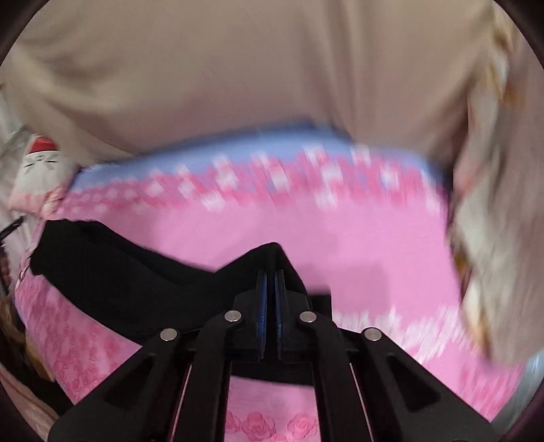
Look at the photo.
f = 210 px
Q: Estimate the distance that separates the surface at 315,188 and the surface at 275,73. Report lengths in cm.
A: 19.4 cm
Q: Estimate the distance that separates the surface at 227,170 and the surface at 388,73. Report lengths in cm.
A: 33.0 cm
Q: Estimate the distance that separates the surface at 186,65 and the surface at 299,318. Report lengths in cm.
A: 35.0 cm
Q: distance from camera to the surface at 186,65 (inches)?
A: 9.3 in
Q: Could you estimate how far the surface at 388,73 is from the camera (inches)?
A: 7.9 in
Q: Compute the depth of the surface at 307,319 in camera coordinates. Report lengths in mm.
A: 74 mm
